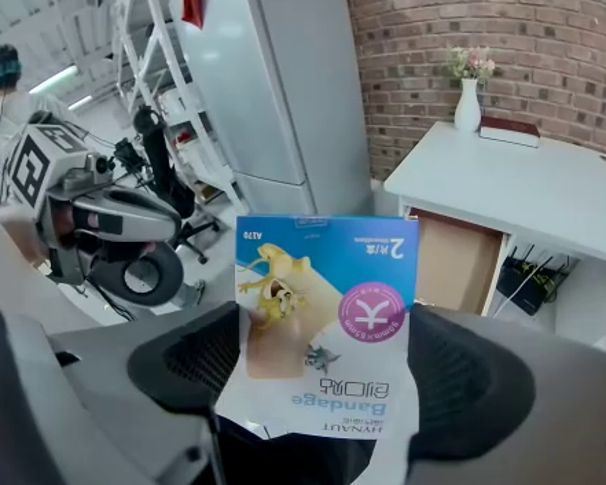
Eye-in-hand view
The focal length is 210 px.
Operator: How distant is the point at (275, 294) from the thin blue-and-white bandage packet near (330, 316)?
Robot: 1.0 inches
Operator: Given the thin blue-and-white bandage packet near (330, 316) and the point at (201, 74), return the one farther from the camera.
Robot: the point at (201, 74)
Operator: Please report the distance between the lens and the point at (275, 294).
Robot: 3.6 inches
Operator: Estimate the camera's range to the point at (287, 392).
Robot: 3.9 inches
